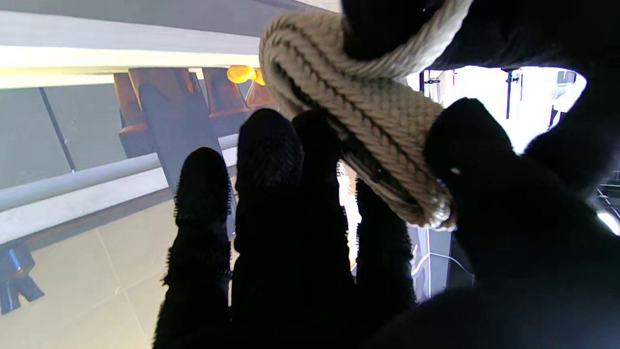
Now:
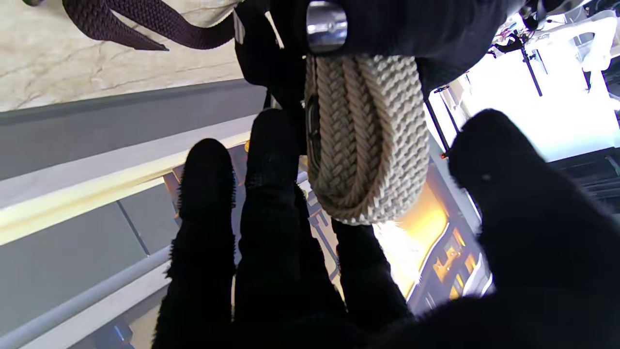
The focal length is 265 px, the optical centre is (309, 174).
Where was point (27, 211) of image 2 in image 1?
out of view
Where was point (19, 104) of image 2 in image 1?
out of view
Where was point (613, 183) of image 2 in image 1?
hidden
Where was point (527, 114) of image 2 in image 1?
hidden
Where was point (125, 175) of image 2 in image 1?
[59, 56]
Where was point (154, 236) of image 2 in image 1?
[87, 149]
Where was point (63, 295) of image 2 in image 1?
out of view
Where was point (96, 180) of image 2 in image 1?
[13, 49]
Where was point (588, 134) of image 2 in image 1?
hidden
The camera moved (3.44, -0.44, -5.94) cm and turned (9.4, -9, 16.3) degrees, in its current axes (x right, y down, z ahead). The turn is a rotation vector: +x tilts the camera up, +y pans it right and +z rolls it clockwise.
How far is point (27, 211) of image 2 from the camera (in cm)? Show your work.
In image 1: out of view, so can't triangulate
Estimated depth ≈ 29.8 cm
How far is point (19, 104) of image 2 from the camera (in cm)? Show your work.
In image 1: out of view, so can't triangulate
Estimated depth ≈ 31.8 cm
